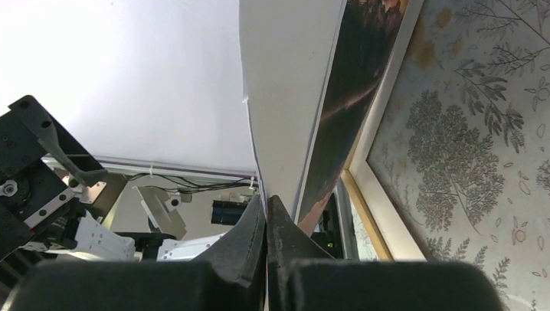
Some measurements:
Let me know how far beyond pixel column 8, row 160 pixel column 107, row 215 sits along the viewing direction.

Just about 58.4 cm.

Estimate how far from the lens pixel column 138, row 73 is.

63.6 cm.

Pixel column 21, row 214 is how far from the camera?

Somewhere near 28.8 cm.

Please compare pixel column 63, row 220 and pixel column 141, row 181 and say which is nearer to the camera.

Pixel column 63, row 220, by the look of it.

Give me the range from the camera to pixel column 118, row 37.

Around 57.3 cm.

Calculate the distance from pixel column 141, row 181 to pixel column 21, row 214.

The distance is about 65.2 cm.

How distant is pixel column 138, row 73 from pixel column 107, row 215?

Straight line: 43.4 cm.

